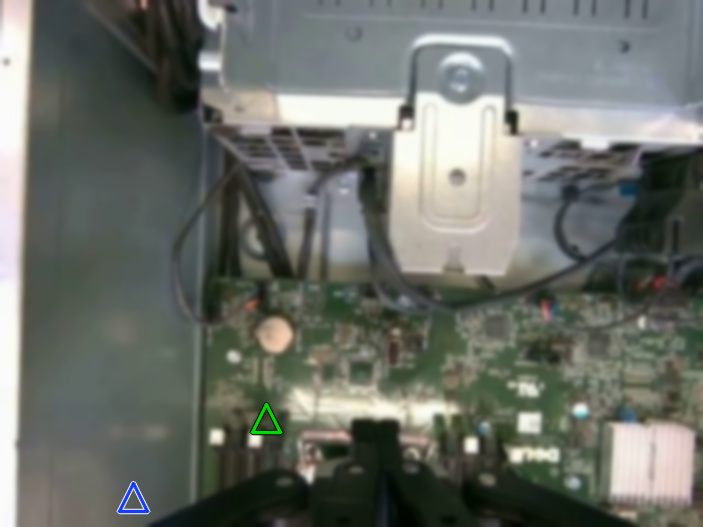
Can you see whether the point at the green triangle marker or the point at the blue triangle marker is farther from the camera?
point at the green triangle marker

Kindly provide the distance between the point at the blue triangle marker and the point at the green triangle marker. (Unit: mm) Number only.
83

